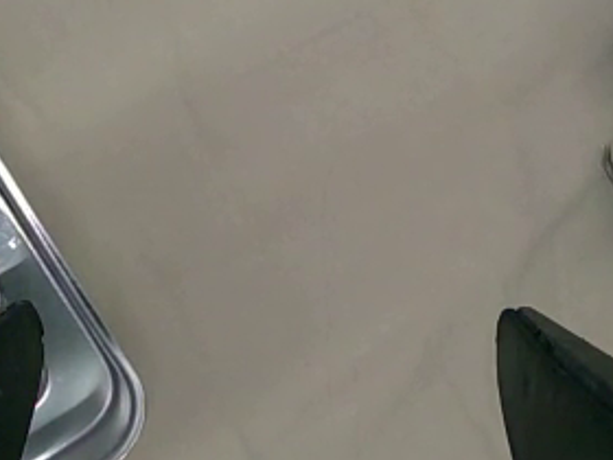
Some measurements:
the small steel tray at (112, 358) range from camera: 37.8 cm.
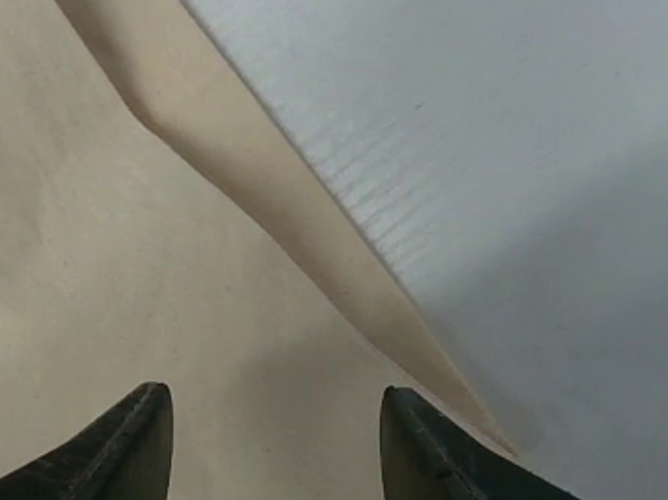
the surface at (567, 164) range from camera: 19.4 cm.
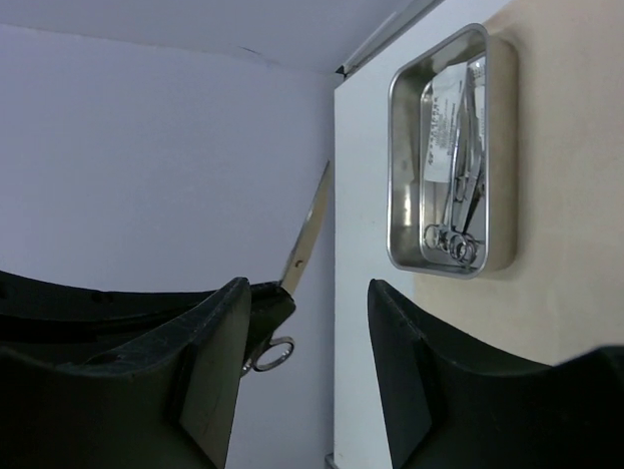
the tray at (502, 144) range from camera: 35.4 cm.
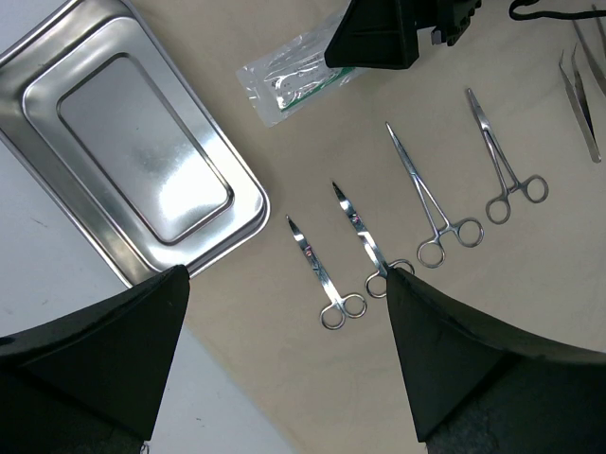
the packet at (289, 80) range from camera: 34.4 cm.
